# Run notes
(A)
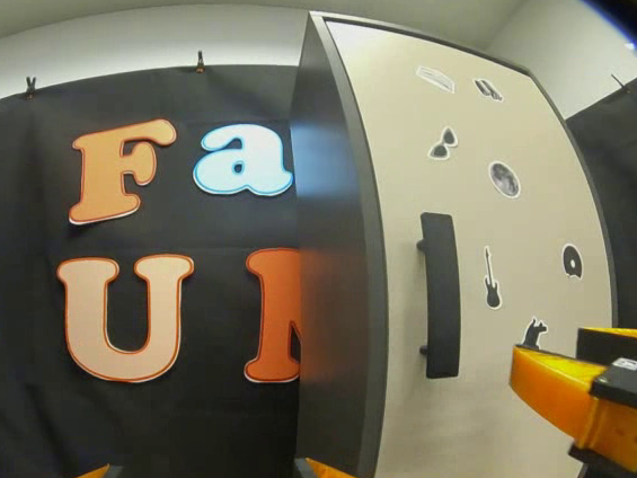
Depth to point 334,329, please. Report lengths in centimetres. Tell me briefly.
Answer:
Somewhere near 37.6 cm.
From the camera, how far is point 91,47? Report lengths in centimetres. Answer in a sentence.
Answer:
The depth is 87.5 cm.
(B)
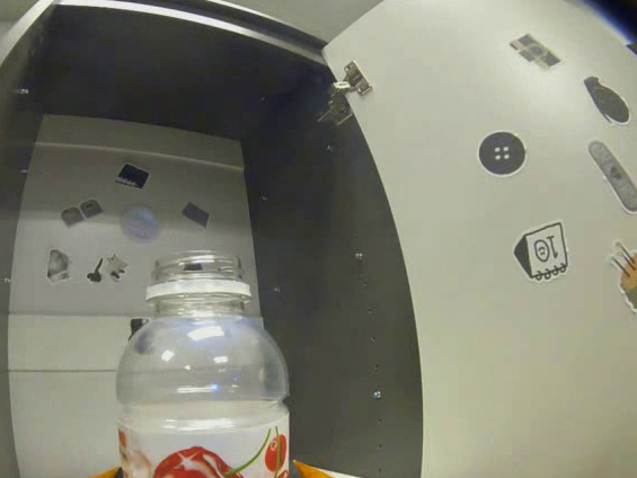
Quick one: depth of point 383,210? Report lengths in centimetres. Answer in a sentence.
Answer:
It's roughly 36.9 cm from the lens.
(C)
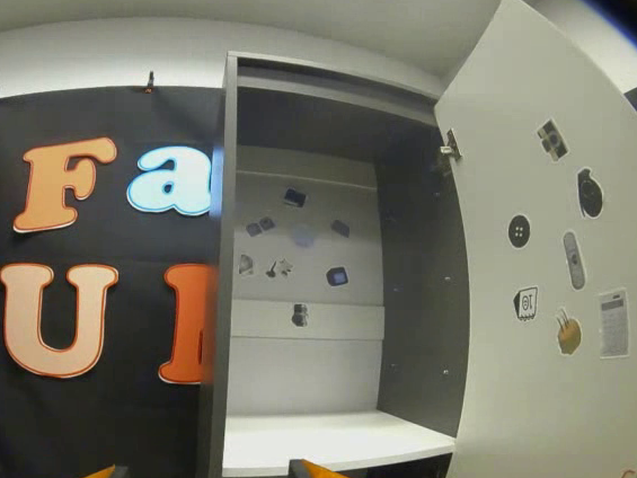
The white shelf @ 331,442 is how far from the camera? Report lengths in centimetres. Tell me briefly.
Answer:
Roughly 42.7 cm.
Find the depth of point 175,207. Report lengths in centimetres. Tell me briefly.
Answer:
Looks like 79.4 cm.
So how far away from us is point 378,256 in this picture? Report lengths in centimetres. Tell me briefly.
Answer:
Around 77.1 cm.
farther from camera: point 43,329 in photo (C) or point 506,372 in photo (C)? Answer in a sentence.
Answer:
Point 43,329 in photo (C) is the farther one.
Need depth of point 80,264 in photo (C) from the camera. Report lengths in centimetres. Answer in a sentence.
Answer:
I'd say 66.6 cm.
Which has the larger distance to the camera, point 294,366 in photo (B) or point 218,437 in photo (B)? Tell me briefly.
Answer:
Point 294,366 in photo (B), by depth.
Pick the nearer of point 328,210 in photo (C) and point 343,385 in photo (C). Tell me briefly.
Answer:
point 343,385 in photo (C)
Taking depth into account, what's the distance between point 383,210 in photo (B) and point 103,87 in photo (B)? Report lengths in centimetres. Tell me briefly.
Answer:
Around 42.0 cm, point to point.
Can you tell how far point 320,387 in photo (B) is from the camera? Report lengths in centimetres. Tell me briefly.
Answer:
Roughly 38.8 cm.
